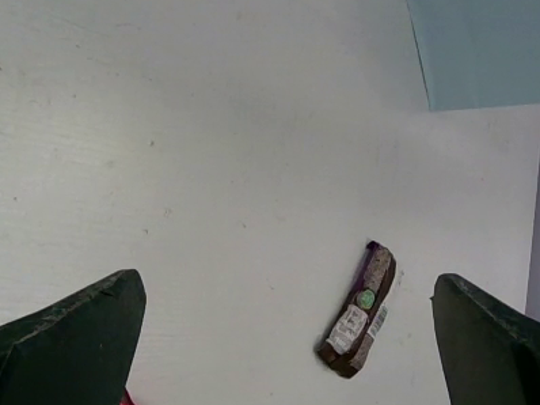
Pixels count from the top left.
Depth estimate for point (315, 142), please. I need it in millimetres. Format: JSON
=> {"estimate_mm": 449}
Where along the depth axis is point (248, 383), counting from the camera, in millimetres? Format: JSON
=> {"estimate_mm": 407}
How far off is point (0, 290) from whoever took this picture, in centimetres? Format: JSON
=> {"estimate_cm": 29}
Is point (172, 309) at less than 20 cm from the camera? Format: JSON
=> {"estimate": false}
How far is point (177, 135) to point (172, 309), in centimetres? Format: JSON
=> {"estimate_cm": 12}
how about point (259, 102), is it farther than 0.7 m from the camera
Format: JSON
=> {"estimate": false}
